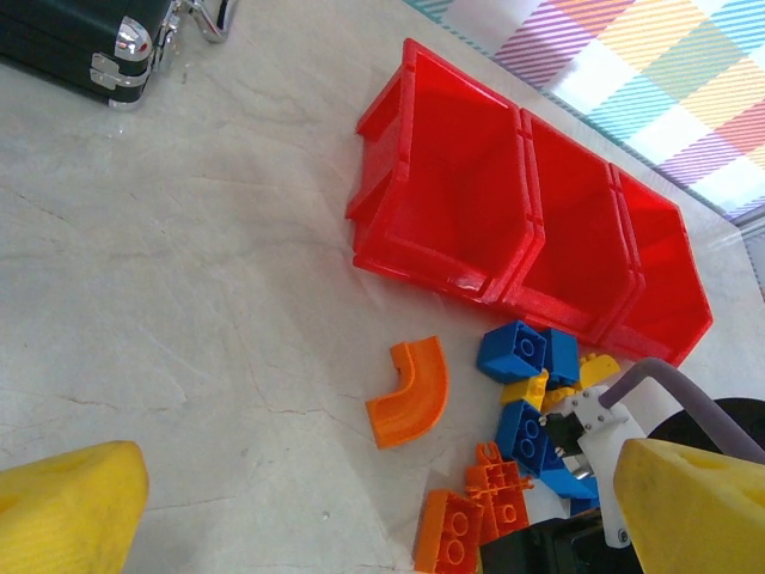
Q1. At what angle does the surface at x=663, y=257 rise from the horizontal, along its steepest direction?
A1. about 86 deg

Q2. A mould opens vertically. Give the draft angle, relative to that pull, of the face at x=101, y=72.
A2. about 1 deg

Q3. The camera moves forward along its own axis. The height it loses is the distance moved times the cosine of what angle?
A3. about 40 deg

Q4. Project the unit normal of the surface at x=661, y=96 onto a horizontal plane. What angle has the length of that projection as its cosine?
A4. about 1 deg

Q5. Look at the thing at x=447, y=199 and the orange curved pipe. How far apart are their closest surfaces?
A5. about 1.2 inches

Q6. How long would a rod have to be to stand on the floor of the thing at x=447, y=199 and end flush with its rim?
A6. about 3.0 inches

